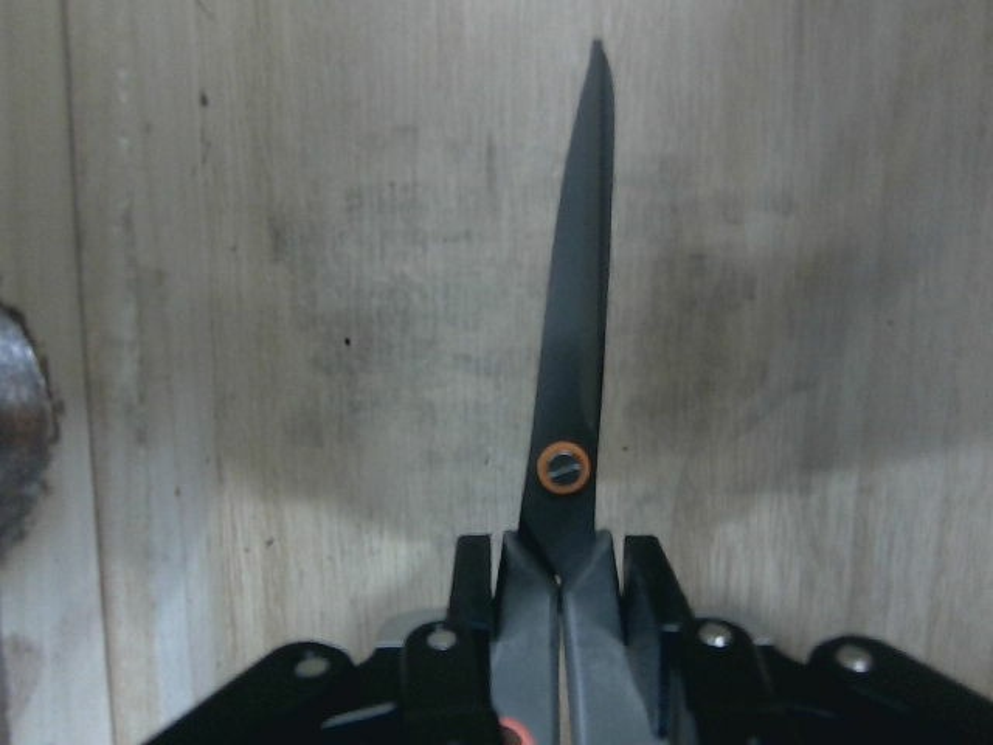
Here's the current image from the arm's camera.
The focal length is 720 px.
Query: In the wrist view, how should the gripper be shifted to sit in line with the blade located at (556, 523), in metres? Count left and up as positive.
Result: (+0.002, +0.030)
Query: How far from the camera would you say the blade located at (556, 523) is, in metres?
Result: 0.141
